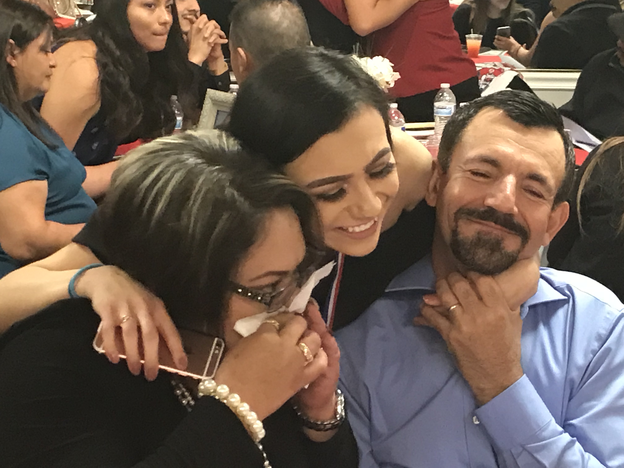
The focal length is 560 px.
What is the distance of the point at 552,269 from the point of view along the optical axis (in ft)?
5.01

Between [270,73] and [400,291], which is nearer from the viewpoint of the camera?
[270,73]

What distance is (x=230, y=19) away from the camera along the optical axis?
2.51 metres

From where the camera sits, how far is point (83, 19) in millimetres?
3061

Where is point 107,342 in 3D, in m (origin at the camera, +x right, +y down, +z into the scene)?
(-0.33, 0.17, 0.90)

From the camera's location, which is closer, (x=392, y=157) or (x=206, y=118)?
(x=392, y=157)

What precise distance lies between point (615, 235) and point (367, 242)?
94 cm

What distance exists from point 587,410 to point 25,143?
5.71ft

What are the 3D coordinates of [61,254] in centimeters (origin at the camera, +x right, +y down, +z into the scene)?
(-55, 4, 124)

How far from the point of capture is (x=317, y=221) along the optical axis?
1084 millimetres

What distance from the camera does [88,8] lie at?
4191mm

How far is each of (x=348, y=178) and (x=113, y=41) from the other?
70.5 inches

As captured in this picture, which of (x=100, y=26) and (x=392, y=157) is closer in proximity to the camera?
(x=392, y=157)

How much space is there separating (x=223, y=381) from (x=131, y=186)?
36 centimetres

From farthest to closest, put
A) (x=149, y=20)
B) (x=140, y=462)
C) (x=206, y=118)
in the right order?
1. (x=149, y=20)
2. (x=206, y=118)
3. (x=140, y=462)

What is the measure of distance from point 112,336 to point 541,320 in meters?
1.01

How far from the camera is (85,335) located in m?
0.94

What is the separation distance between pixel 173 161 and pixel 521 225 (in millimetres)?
815

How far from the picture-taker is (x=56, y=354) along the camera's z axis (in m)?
0.88

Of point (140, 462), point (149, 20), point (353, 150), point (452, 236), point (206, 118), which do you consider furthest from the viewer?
point (149, 20)

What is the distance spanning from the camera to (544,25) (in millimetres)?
4402

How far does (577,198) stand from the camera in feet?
6.00

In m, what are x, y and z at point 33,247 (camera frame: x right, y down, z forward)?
(-0.86, 0.04, 1.73)
